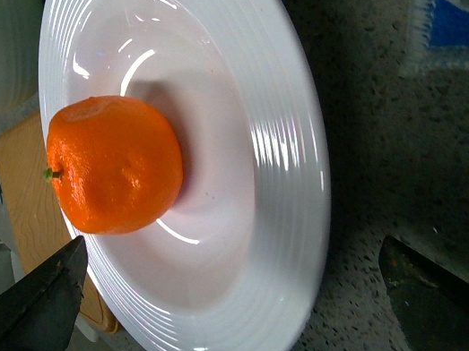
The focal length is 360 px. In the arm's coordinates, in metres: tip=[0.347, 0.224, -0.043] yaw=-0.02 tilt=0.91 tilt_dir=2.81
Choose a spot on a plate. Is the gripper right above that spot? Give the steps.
Plate: pixel (183, 30)
Going straight down, the gripper lands at: (275, 224)
Offset right in the image ~ -0.069 m
Offset up in the image ~ 0.063 m
Image right, in the arm's axes = (cos(yaw), sin(yaw)) = (cos(-0.02), sin(-0.02)) = (1.000, -0.020)
Image up, in the arm's axes = (-sin(yaw), cos(yaw)) = (0.020, 1.000)
Move = offset right * image right + offset up * image up = -0.069 * (1.000, -0.020) + 0.063 * (0.020, 1.000) = (-0.068, 0.064) m
New position = tip + move = (0.347, 0.224) + (-0.068, 0.064) = (0.279, 0.288) m
Distance to move = sqrt((-0.068)**2 + 0.064**2) = 0.093 m
Lined up (within 0.02 m)? 0.093 >= 0.02, so no
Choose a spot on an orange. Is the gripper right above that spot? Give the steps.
Orange: pixel (113, 149)
Going straight down, the gripper lands at: (275, 224)
Offset right in the image ~ -0.072 m
Offset up in the image ~ 0.013 m
Image right, in the arm's axes = (cos(yaw), sin(yaw)) = (cos(-0.02), sin(-0.02)) = (1.000, -0.020)
Image up, in the arm's axes = (-sin(yaw), cos(yaw)) = (0.020, 1.000)
Move = offset right * image right + offset up * image up = -0.072 * (1.000, -0.020) + 0.013 * (0.020, 1.000) = (-0.072, 0.014) m
New position = tip + move = (0.347, 0.224) + (-0.072, 0.014) = (0.275, 0.238) m
Distance to move = sqrt((-0.072)**2 + 0.014**2) = 0.073 m
Lined up (within 0.02 m)? 0.073 >= 0.02, so no
